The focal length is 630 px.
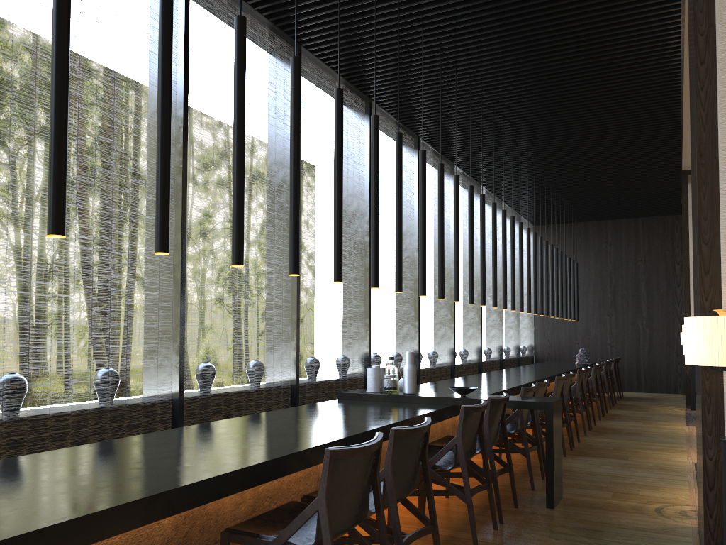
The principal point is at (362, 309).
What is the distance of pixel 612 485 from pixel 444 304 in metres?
4.65

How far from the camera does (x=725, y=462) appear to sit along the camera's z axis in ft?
8.77

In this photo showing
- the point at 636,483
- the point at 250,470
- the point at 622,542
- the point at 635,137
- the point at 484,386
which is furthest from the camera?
the point at 635,137

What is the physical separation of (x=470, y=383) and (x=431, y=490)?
4.12 m

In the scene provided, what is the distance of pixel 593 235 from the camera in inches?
575

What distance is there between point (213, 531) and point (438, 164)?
405 cm

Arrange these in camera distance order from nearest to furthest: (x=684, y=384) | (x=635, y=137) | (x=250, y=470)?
(x=250, y=470) < (x=635, y=137) < (x=684, y=384)

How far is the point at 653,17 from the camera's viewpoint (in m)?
5.33

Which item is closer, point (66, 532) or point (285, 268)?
point (66, 532)

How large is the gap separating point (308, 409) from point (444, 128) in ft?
16.4

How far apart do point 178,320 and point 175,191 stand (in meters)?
0.91

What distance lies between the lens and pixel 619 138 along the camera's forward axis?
8.61 metres

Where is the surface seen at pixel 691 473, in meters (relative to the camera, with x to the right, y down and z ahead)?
(2.98, 1.48, 5.69)

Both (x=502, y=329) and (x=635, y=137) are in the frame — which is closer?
(x=635, y=137)

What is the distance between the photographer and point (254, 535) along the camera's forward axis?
240cm

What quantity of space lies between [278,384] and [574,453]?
332cm

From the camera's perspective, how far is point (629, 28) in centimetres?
551

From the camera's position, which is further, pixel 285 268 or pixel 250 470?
pixel 285 268

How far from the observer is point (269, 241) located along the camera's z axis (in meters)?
5.89

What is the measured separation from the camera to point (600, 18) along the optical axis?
5.33 meters

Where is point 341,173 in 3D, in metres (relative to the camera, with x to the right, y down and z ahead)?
(-0.14, -0.88, 4.06)

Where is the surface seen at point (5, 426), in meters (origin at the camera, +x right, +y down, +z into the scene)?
(-1.88, 0.61, 3.30)

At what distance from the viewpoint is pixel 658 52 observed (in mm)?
5965
